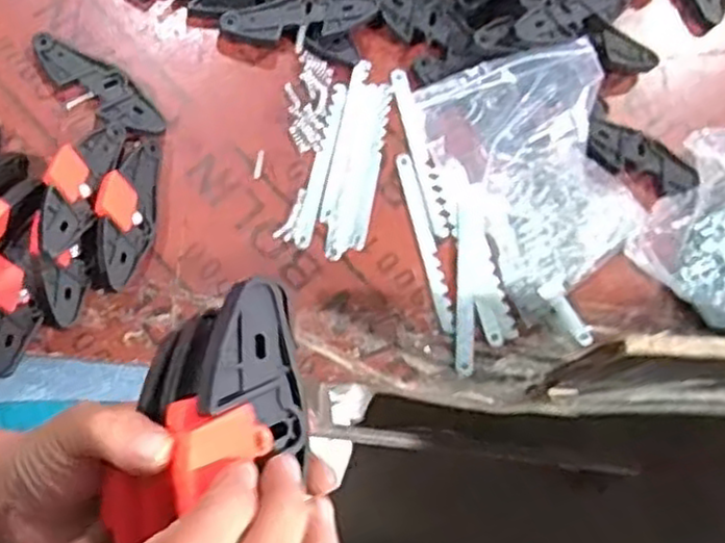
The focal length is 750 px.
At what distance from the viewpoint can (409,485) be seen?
138.3 centimetres

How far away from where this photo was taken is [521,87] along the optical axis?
67.3 cm

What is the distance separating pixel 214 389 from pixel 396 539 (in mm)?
1192

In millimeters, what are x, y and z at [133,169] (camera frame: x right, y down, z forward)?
(-179, -81, 572)

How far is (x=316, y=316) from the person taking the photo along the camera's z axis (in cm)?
58.6

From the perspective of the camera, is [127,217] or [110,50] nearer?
[127,217]

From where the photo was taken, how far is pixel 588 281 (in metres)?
0.657

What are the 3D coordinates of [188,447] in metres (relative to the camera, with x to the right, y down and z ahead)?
(-0.061, 0.061, 0.253)

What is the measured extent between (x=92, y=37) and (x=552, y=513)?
1124mm

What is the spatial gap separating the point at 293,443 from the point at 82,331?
30.4cm

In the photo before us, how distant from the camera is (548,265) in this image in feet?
2.110

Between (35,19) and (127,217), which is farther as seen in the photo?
(35,19)

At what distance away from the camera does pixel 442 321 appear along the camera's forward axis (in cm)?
61.4

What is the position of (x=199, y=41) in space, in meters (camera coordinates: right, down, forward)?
(-0.142, -0.198, 0.645)

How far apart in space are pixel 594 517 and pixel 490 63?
0.958 metres

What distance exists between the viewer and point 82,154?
1.824ft

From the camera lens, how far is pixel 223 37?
2.123 feet

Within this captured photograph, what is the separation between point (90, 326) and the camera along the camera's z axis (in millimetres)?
531

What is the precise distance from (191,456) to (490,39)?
0.526m

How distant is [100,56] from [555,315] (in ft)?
1.386
